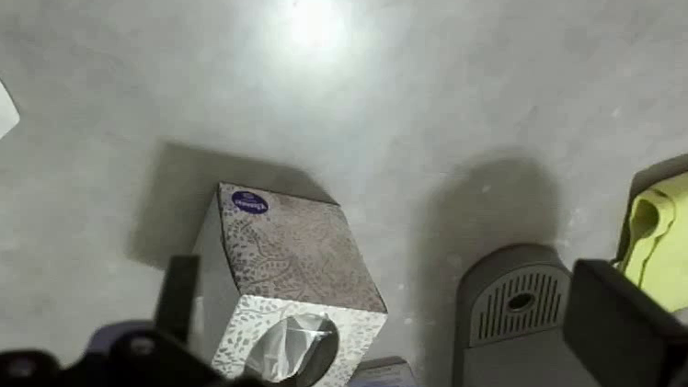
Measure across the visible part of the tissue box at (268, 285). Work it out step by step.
Actual size: about 14.3 cm
Edges: (202, 260), (380, 328)
Apparent size = sqrt((380 - 202)^2 + (328 - 260)^2) = 191 px
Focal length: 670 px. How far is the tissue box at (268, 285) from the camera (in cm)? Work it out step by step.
Depth = focal length * actual size / apparent size = 670 * 14.3 / 191 = 50.2 cm
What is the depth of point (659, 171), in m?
0.615
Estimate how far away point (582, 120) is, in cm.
56.5
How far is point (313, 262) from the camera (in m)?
0.493
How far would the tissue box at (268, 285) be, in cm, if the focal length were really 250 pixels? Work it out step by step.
Depth = focal length * actual size / apparent size = 250 * 14.3 / 191 = 18.7 cm
